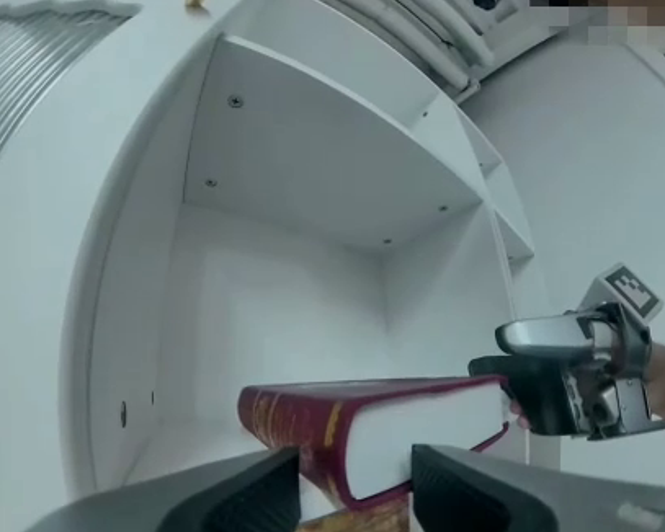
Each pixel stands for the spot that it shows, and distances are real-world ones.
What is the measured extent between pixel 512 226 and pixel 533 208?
0.534 m

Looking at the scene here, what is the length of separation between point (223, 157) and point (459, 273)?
363 millimetres

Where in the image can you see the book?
(368, 420)

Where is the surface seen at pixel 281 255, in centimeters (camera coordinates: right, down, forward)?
(-8.1, -1.8, 39.8)

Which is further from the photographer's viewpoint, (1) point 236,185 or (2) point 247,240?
(2) point 247,240

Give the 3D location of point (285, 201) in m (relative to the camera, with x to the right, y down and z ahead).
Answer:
(-0.069, -0.095, 0.366)

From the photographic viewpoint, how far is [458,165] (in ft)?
1.345

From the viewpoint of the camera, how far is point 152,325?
0.679 ft

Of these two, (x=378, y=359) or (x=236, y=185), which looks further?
(x=378, y=359)

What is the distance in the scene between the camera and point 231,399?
274 millimetres

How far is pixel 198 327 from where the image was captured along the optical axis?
0.291 metres

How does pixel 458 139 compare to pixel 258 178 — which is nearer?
pixel 258 178

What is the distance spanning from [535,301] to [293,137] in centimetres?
57.2

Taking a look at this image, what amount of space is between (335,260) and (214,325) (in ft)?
0.773

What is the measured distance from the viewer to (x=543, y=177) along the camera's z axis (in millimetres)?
739

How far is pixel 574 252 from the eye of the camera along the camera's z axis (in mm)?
593

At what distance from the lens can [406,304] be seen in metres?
0.440

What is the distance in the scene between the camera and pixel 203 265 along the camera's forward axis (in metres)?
0.326
